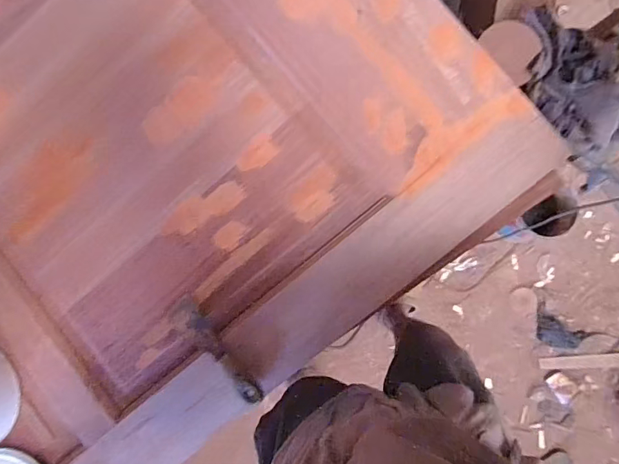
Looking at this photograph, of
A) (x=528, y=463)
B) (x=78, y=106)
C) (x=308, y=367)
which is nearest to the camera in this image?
(x=528, y=463)

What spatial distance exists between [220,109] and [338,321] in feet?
1.126

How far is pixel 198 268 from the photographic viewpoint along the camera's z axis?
0.642 meters

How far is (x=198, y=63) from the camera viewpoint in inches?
25.33

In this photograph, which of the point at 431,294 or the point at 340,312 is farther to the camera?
the point at 431,294

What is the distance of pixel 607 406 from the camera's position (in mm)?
1495

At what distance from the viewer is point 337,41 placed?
0.621 metres

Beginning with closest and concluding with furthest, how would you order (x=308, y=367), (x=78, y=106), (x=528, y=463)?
(x=528, y=463)
(x=78, y=106)
(x=308, y=367)

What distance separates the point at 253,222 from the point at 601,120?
508 mm

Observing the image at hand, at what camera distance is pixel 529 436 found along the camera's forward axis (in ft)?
5.029

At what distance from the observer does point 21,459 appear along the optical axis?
674 millimetres

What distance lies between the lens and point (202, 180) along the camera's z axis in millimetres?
637

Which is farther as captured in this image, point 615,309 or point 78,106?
point 615,309

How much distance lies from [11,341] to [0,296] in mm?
70

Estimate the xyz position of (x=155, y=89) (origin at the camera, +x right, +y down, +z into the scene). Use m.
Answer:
(-0.224, -0.208, 0.645)

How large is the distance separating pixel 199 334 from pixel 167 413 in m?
0.124

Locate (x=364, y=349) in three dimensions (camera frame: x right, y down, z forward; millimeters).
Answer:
(186, 400, 1540)

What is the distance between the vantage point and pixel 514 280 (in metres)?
1.515

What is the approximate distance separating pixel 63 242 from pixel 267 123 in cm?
35.9

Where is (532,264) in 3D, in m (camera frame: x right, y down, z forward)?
(0.726, 0.106, 1.495)

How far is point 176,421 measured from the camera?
63.5cm

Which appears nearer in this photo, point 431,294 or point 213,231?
point 213,231

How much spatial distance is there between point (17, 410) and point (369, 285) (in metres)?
0.568
